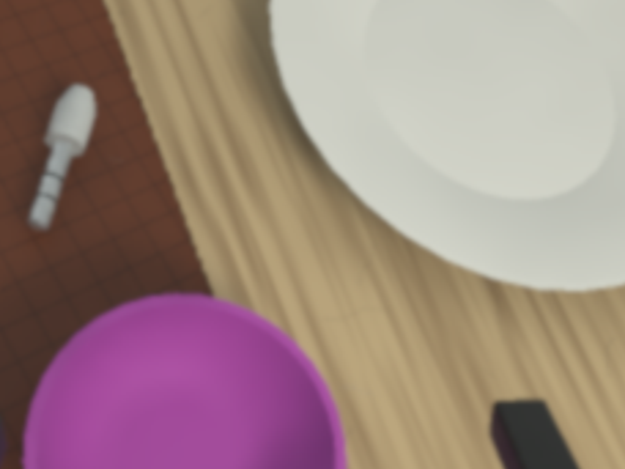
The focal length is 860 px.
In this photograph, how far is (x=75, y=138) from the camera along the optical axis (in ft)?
0.86

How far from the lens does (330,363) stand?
272 mm

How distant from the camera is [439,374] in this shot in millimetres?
283

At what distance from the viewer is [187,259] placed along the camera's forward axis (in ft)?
0.89

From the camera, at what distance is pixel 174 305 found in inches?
9.26

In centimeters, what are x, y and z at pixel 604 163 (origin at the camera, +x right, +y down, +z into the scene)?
(10.8, -2.6, 33.8)

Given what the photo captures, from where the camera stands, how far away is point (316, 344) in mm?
273

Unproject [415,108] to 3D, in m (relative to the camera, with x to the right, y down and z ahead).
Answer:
(0.036, -0.045, 0.320)

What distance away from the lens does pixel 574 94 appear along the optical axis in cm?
34.8

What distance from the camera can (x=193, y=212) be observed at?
277mm
